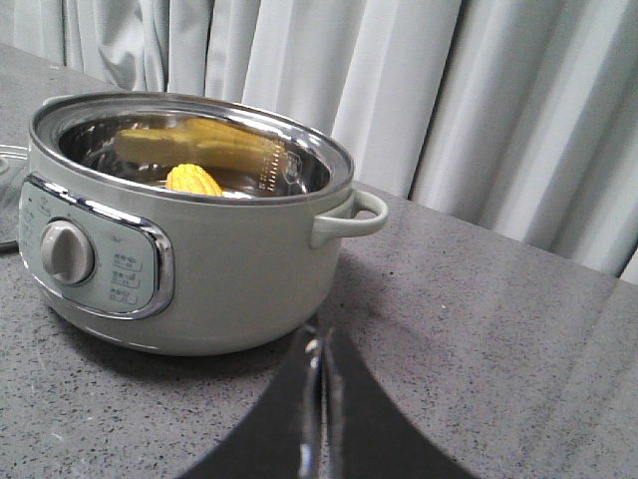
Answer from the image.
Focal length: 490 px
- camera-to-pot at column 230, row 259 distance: 30.5 cm
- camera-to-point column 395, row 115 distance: 70.3 cm
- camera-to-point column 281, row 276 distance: 33.0 cm
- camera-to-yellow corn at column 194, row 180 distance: 41.0 cm
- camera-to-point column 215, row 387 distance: 33.4 cm
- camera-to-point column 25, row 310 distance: 36.2 cm
